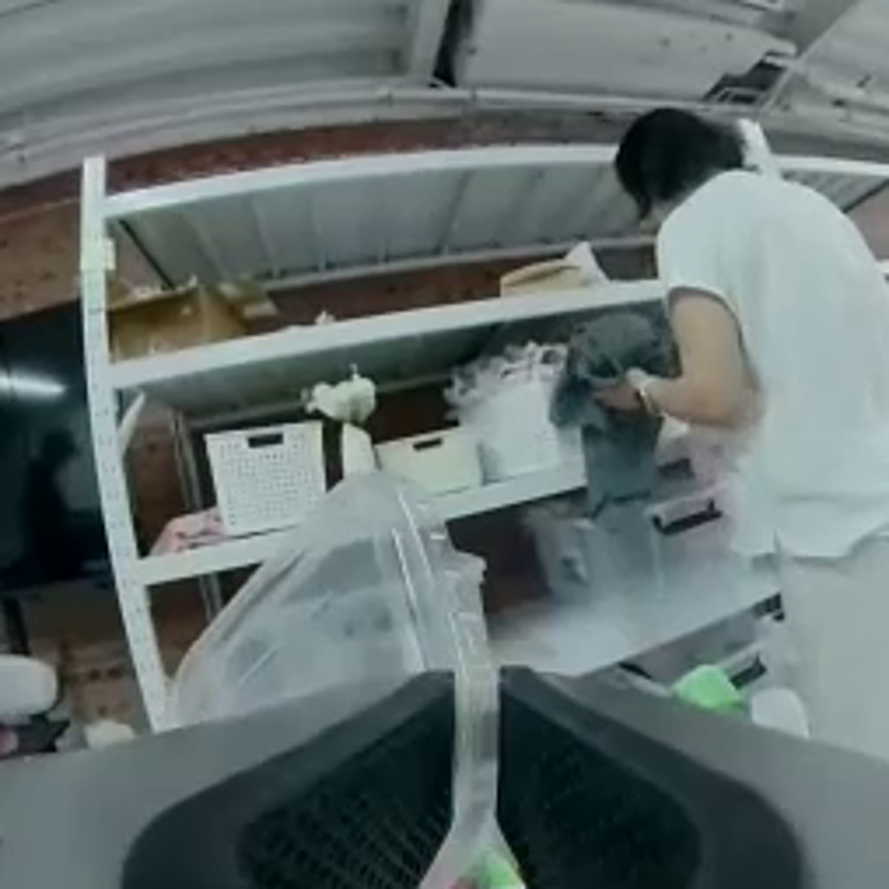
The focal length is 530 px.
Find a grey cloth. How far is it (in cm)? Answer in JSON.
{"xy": [607, 344], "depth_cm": 101.6}
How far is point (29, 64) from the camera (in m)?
1.449
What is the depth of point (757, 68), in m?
2.154
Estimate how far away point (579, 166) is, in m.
1.421
